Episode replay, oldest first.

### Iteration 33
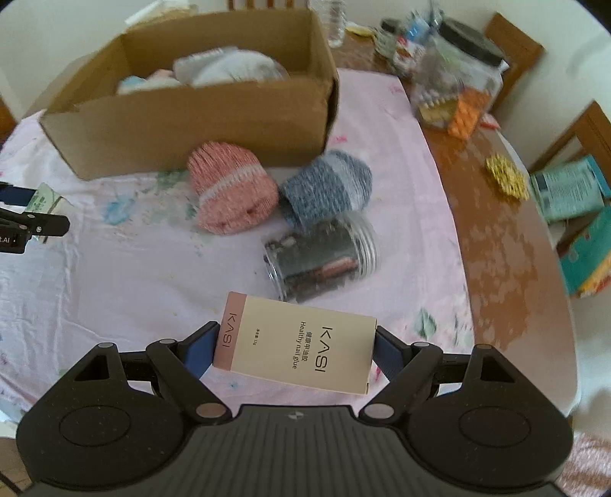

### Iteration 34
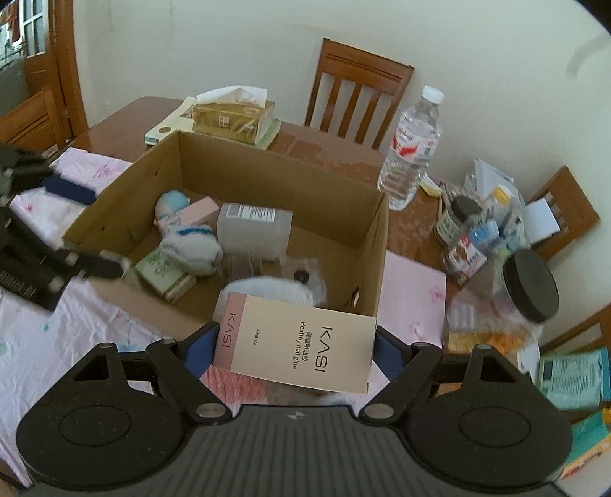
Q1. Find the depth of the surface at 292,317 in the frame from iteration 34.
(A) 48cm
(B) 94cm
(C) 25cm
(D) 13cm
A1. D

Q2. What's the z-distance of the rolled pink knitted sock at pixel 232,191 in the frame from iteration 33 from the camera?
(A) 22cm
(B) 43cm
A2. A


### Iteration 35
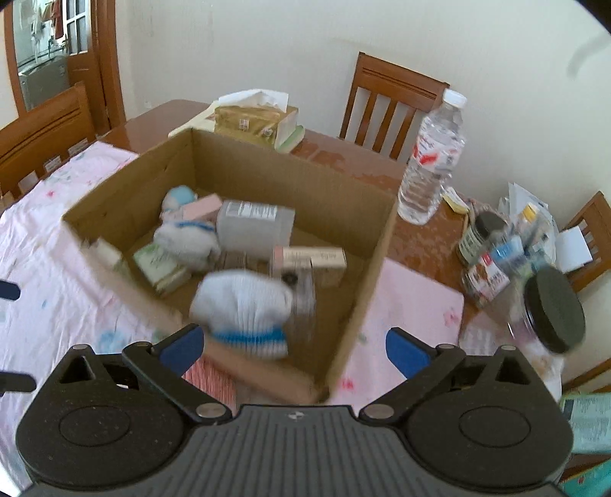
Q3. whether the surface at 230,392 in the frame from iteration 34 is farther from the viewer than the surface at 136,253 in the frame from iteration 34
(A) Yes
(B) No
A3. B

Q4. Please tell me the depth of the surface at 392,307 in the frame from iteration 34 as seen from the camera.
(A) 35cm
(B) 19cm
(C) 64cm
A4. A

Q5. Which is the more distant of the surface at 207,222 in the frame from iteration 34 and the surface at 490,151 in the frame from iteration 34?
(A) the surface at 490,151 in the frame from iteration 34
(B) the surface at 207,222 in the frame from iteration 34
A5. A

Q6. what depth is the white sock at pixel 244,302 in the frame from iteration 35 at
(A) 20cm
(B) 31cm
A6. A

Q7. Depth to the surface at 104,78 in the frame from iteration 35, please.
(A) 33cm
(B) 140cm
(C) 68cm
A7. B

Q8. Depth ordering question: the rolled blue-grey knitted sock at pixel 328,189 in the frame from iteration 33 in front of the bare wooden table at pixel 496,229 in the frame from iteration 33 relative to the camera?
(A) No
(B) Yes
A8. B

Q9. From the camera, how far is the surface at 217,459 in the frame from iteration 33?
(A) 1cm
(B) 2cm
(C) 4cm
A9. C

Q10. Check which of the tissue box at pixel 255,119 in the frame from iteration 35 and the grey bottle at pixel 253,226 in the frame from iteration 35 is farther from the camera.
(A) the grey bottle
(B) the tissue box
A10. B

